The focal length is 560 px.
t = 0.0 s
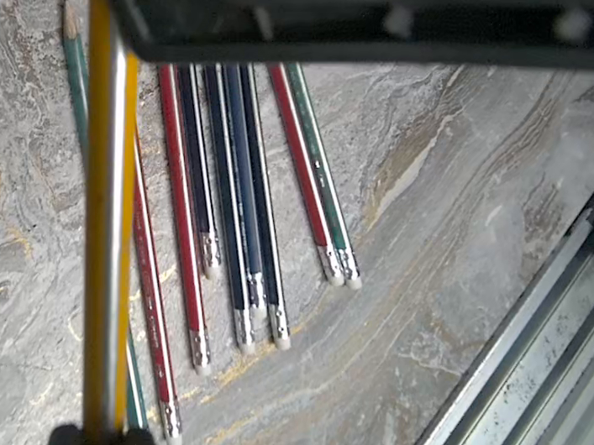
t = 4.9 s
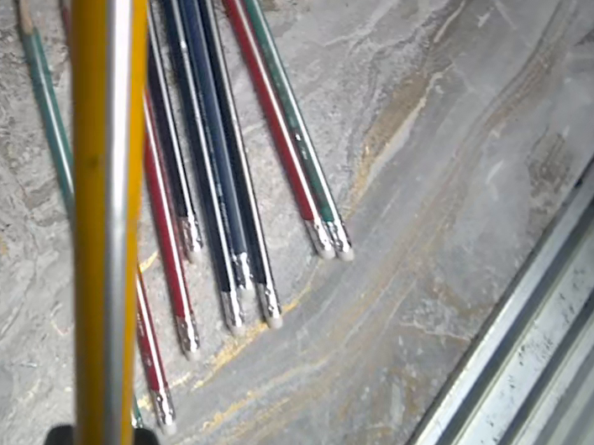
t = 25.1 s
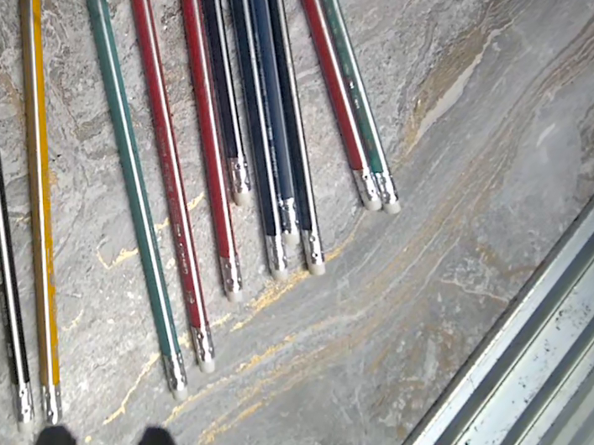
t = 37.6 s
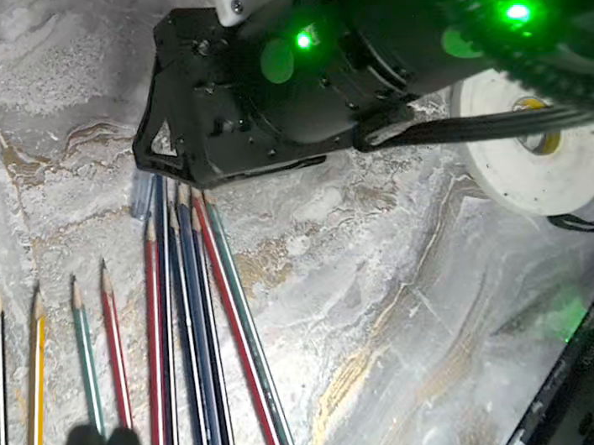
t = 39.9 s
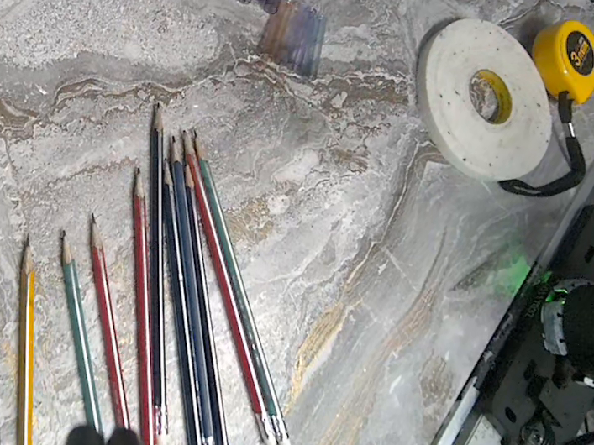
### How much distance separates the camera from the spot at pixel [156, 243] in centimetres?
around 33.7 centimetres

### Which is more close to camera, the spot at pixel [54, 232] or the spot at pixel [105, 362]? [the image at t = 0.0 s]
the spot at pixel [105, 362]

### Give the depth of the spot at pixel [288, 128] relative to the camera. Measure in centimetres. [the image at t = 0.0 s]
around 26.3 centimetres

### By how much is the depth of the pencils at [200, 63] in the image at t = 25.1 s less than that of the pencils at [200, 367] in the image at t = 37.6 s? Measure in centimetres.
11.9 centimetres

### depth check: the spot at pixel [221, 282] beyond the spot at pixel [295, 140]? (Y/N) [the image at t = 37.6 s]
Y

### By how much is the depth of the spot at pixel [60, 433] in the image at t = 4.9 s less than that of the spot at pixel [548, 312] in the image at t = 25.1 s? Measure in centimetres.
25.5 centimetres

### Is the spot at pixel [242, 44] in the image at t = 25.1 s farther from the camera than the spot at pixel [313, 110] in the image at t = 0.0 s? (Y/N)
N

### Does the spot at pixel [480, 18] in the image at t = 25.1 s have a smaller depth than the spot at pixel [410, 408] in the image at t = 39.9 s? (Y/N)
Y

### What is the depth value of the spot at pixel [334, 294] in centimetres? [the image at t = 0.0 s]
around 29.0 centimetres

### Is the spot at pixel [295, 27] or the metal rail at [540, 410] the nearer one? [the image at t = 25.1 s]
the spot at pixel [295, 27]

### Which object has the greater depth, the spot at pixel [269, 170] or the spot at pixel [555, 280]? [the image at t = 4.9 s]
the spot at pixel [555, 280]

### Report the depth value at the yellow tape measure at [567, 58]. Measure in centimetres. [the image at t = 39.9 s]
around 53.4 centimetres

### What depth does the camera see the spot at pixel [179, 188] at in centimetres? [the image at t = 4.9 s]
around 23.4 centimetres

